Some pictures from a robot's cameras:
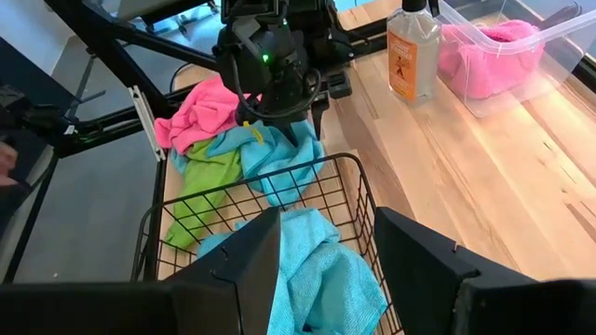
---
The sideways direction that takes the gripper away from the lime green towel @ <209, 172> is right.
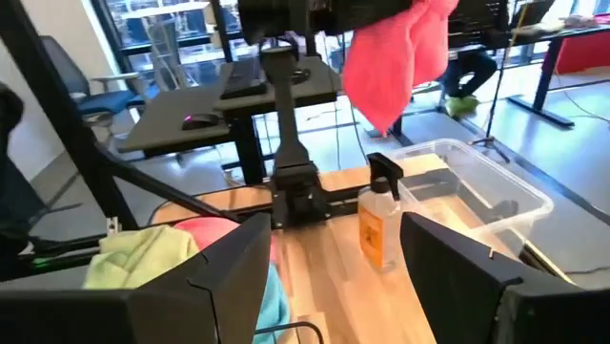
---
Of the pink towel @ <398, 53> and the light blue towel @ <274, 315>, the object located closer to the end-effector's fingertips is the pink towel.
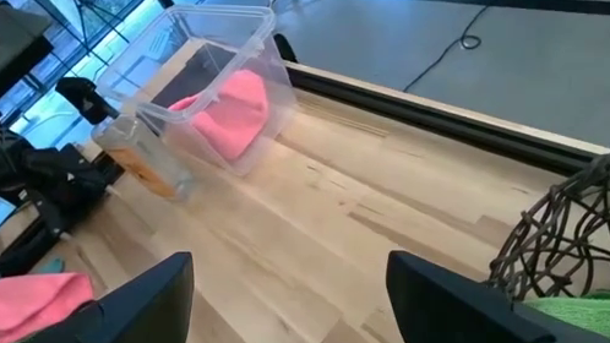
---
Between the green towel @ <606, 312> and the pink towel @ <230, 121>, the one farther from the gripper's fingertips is the pink towel.
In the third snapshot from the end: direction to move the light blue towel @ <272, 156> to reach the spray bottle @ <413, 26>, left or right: right
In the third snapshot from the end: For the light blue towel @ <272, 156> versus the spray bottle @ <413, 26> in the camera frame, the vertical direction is down.
